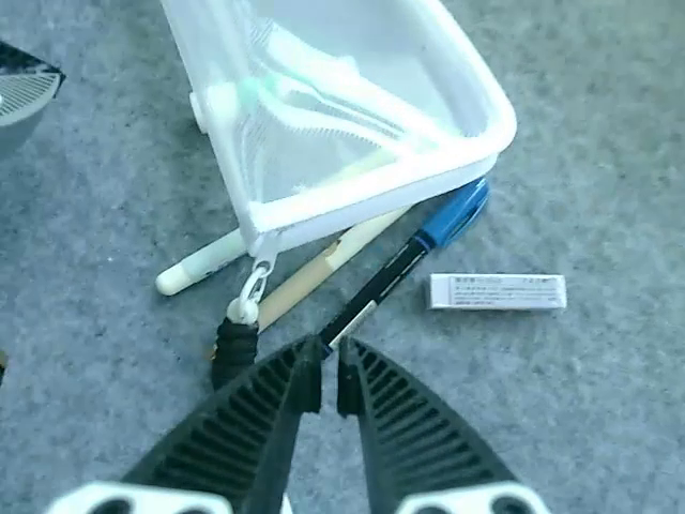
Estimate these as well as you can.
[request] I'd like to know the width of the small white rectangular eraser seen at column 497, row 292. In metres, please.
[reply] 0.015 metres or so.
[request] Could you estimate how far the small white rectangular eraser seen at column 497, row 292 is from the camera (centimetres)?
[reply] Somewhere near 20.9 centimetres.
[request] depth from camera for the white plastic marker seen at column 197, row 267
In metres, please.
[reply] Roughly 0.213 metres from the viewpoint.
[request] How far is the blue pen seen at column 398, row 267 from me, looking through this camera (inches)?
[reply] About 8.5 inches.
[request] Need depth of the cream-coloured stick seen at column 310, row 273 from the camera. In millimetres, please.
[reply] About 215 millimetres.
